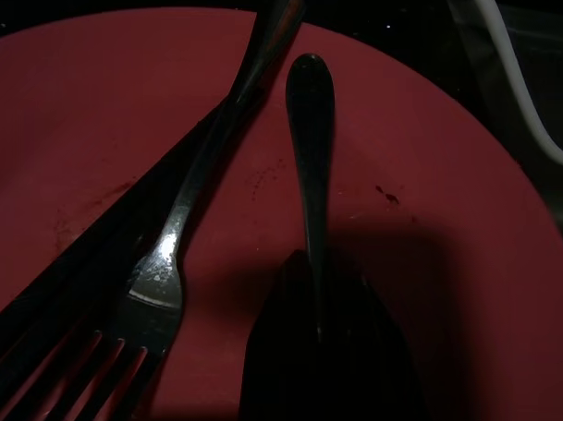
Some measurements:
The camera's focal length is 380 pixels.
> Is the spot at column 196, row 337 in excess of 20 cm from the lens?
No.
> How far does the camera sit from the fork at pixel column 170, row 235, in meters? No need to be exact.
0.10 m.
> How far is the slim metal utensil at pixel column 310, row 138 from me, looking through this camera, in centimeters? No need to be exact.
11 cm.
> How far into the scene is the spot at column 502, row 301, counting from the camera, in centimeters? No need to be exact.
10 cm.
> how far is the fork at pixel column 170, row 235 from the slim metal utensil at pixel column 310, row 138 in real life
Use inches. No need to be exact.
2 in.
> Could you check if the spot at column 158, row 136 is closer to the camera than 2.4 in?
No.
